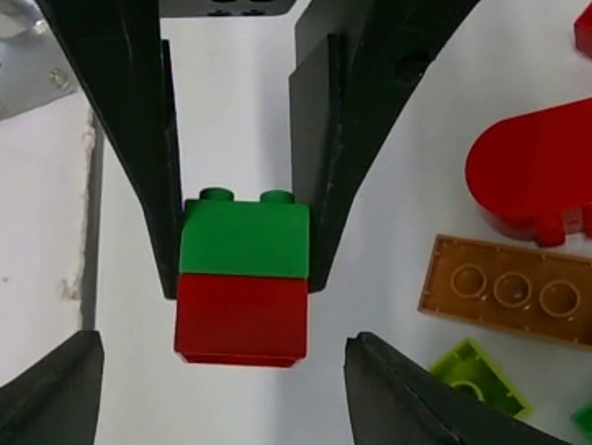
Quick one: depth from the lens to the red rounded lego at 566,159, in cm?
About 22.9 centimeters.
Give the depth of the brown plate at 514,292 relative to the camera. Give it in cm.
About 24.5 centimeters.
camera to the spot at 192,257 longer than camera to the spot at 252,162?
No.
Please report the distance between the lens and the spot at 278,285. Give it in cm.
About 15.7 centimeters.
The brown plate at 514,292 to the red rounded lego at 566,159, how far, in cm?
About 5.1 centimeters.
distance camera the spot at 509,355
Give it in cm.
About 24.5 centimeters.
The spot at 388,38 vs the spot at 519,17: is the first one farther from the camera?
No.
